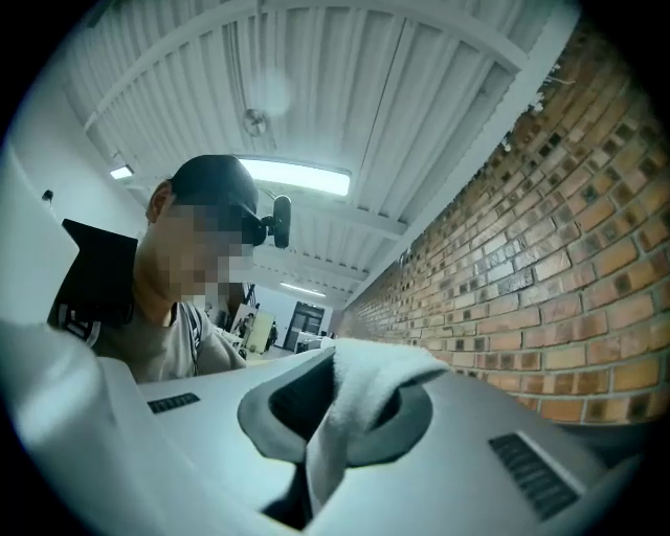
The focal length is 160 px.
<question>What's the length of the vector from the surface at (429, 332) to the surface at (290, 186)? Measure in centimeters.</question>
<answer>~179.0 centimeters</answer>
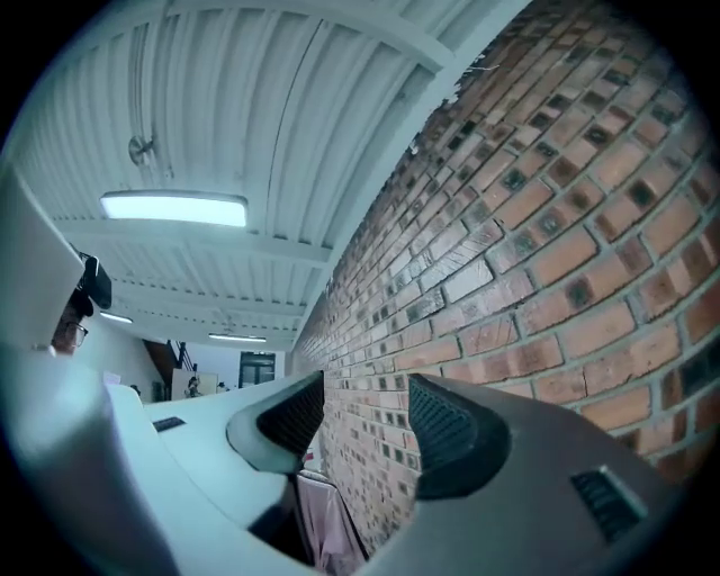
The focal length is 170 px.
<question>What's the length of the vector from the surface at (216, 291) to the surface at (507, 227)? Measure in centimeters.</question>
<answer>~308.3 centimeters</answer>
